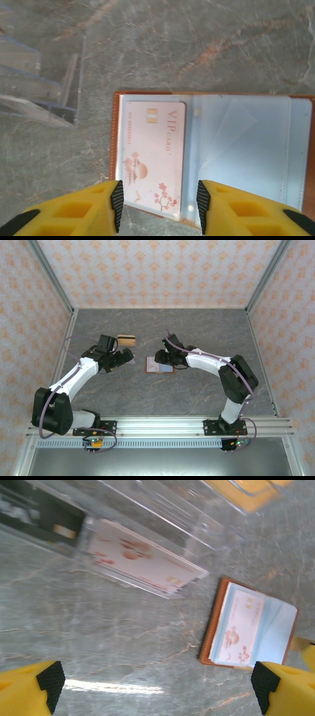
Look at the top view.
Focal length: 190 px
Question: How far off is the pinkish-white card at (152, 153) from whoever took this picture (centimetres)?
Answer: 15.4 cm

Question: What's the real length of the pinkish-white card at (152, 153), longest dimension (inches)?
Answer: 3.4 in

